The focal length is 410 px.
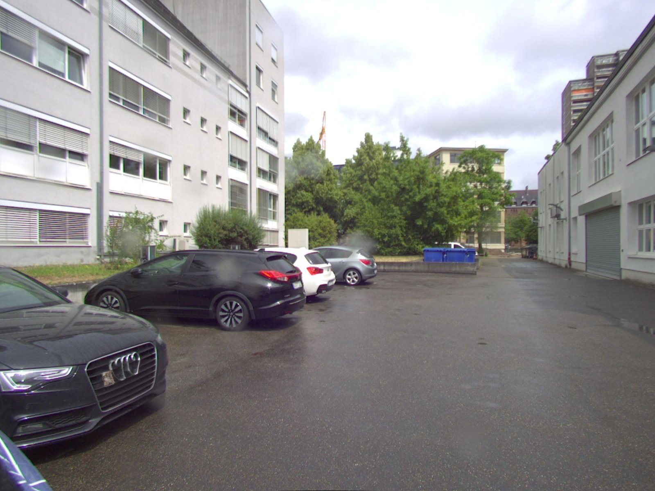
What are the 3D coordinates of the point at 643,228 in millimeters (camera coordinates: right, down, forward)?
(12548, -654, 16198)

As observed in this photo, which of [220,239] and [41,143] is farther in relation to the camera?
[220,239]

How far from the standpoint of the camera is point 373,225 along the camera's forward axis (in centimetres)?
2940

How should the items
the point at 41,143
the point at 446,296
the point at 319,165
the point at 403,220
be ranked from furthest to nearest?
the point at 319,165
the point at 403,220
the point at 41,143
the point at 446,296

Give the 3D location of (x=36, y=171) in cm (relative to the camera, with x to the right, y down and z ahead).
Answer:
(-1001, -247, 1404)

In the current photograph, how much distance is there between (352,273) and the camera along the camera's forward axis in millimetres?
15379

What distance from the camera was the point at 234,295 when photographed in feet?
24.1

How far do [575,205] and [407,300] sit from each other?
824 inches

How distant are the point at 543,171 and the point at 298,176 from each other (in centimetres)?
2459

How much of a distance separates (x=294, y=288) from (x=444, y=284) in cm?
999

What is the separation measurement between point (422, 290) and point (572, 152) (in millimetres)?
19990

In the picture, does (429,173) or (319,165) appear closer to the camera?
(429,173)

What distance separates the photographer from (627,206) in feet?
55.3

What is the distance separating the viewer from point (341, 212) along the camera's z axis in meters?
47.7

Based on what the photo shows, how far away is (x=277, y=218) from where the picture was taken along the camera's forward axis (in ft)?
116

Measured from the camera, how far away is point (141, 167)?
1907 cm

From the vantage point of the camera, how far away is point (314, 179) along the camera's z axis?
1801 inches

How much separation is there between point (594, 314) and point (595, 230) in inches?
624

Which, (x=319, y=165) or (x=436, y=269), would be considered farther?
(x=319, y=165)

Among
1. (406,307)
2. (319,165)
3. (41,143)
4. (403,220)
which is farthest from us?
(319,165)

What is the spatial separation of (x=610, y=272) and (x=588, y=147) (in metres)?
7.80

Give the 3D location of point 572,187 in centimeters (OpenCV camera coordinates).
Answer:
(1633, -377, 2721)

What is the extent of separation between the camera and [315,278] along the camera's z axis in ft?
34.4
